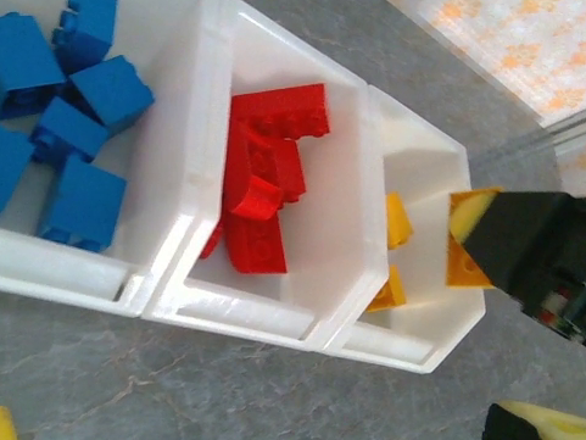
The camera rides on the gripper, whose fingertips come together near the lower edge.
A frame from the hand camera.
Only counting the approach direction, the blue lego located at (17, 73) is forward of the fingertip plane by 18 cm.
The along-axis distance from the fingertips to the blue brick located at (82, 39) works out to 20 cm.
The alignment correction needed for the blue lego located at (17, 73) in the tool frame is 11 cm left and 5 cm up.
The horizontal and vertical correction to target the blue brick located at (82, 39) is 9 cm left and 6 cm up.
